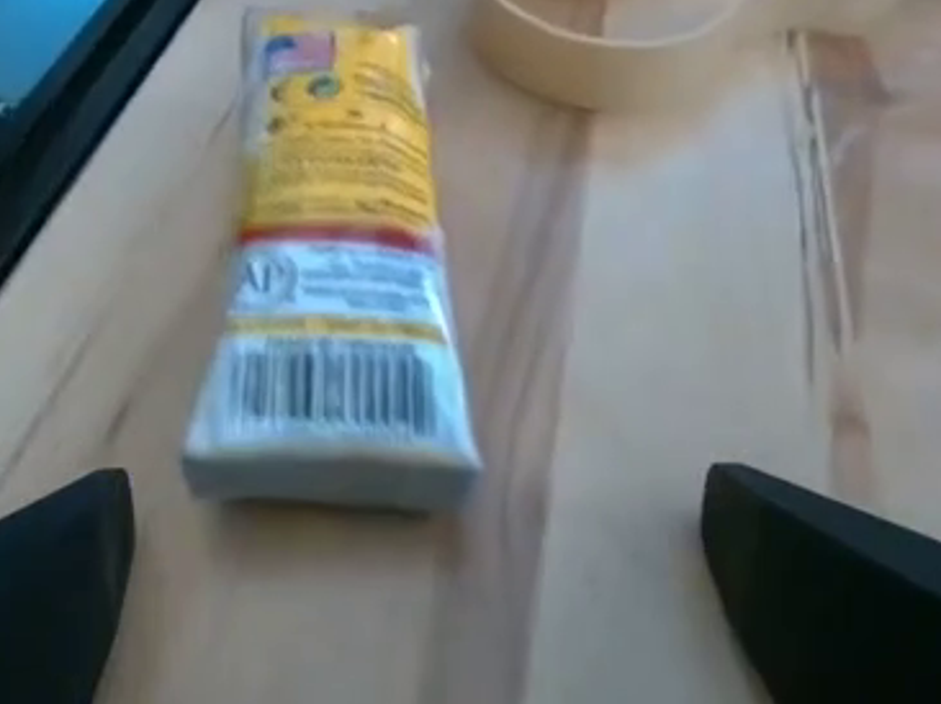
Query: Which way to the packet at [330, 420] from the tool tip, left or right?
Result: Left.
